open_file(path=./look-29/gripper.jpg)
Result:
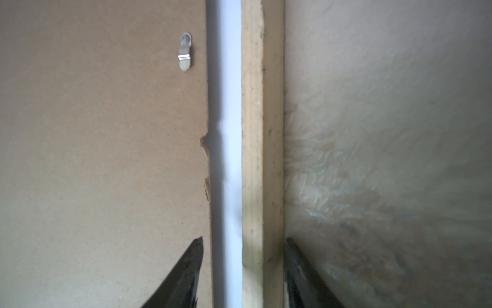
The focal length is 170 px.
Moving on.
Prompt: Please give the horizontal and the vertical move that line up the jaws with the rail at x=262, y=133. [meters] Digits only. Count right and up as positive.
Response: (0.010, 0.058)

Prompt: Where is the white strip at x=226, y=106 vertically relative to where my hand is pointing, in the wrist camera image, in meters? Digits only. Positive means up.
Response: 0.061

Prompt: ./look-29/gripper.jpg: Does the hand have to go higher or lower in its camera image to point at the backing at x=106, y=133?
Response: up

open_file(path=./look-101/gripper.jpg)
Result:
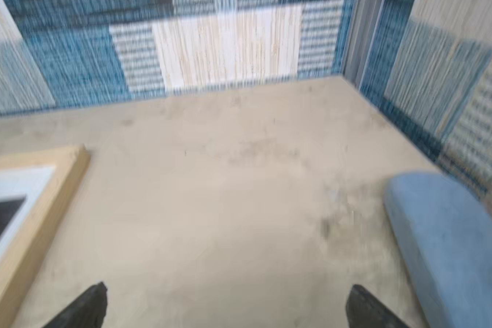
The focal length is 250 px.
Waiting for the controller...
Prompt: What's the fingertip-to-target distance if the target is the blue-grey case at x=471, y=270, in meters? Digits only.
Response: 0.167

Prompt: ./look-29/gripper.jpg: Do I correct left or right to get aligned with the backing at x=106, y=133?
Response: left

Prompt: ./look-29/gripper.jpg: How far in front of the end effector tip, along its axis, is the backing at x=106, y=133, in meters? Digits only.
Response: 0.084

